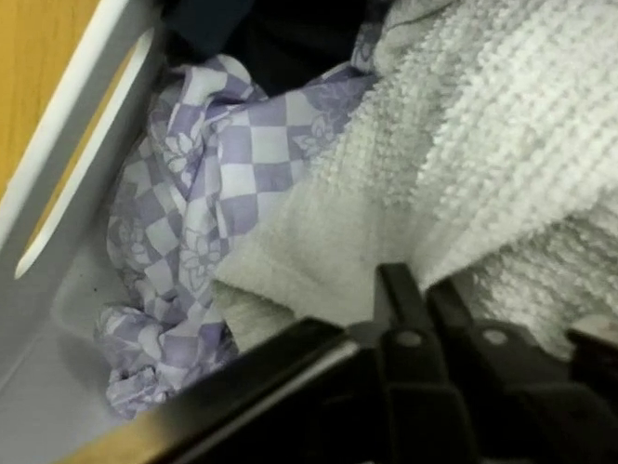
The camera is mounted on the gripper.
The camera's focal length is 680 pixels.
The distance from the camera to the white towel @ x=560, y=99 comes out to 6.0 inches.
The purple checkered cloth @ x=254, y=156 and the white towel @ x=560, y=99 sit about 5.2 inches from each other.
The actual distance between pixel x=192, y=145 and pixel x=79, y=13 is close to 4.4 inches.
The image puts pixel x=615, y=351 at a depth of 4.7 inches.
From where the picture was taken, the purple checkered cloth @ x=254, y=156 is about 10.2 inches away.
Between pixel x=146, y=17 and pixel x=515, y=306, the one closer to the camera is pixel x=515, y=306.
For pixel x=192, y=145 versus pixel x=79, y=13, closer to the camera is pixel x=192, y=145.
